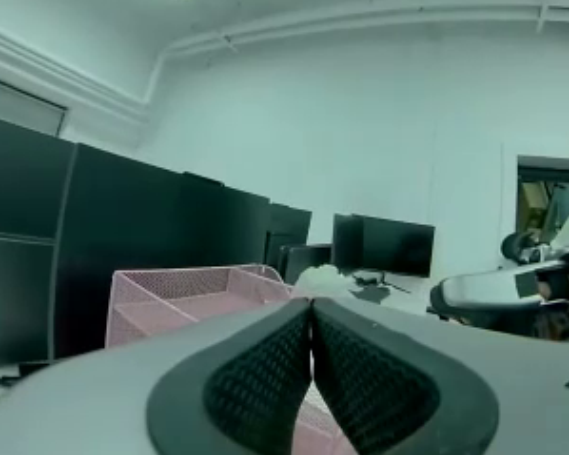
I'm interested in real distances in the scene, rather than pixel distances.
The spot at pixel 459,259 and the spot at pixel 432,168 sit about 67 cm from each other.
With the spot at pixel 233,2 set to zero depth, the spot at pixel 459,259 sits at -70 cm.
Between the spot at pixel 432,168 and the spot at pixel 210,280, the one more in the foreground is the spot at pixel 210,280.
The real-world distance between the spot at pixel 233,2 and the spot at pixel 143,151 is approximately 210 cm.
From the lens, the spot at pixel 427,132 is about 190 cm away.
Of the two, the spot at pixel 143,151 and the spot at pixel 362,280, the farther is the spot at pixel 143,151.
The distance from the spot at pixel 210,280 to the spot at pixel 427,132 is 200 cm.
